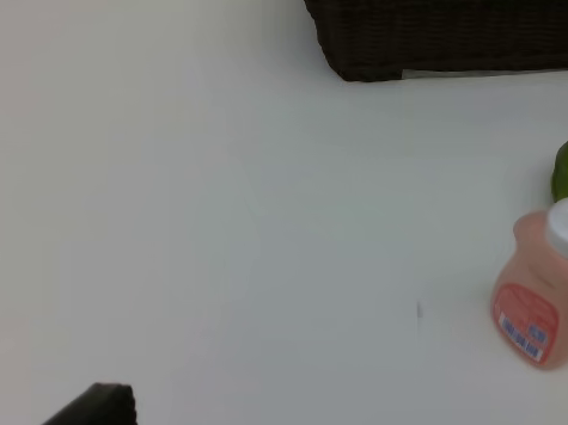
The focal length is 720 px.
1. Where does the pink white-capped bottle @ (551, 295) sit laterally compared with the fingertips? In centimetres, please. Count right as positive.
10
2. With 40 cm more along my pointing direction, would I still be short of the pink white-capped bottle @ (551, 295)?
no
